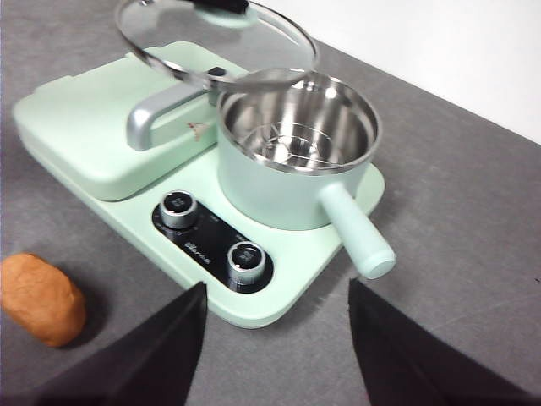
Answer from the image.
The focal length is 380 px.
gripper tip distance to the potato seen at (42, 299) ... 26.9 centimeters
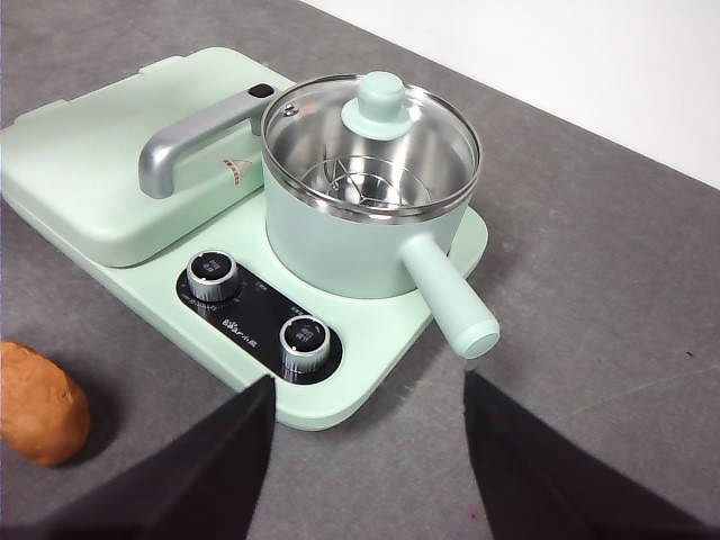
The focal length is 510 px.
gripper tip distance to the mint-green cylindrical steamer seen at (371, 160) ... 25.6 centimeters
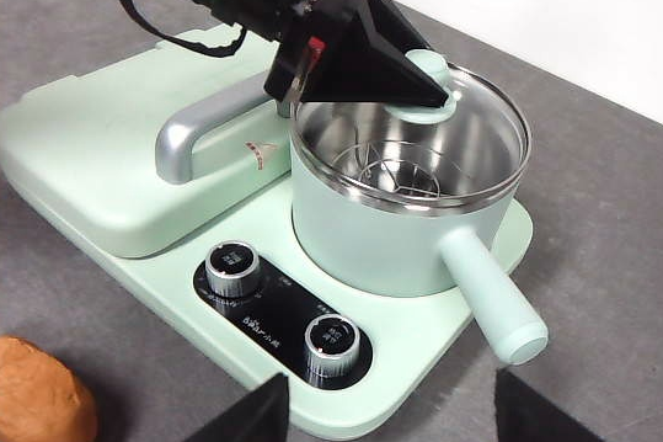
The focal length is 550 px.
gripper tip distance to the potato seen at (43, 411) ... 26.8 centimeters
